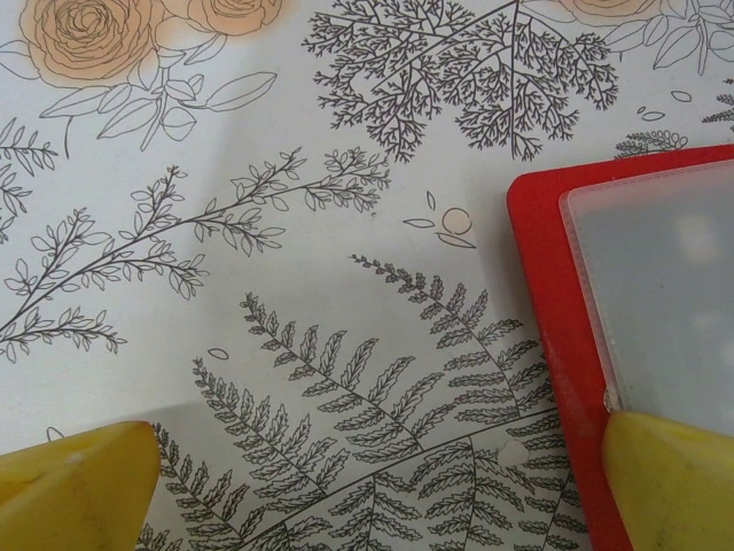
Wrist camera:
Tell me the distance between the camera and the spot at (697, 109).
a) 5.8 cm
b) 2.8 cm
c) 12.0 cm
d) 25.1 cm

c

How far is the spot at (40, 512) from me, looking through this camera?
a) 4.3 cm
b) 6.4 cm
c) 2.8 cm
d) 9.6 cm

b

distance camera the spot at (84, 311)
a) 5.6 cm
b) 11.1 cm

b

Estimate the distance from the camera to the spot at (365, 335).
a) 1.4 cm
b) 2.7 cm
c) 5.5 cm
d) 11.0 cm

d

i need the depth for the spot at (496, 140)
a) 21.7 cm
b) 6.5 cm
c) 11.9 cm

c

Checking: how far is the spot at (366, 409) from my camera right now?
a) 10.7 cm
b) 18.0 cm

a

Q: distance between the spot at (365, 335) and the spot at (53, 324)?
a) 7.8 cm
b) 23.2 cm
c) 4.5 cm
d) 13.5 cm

a

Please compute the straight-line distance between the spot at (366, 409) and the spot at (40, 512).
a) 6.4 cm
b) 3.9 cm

a

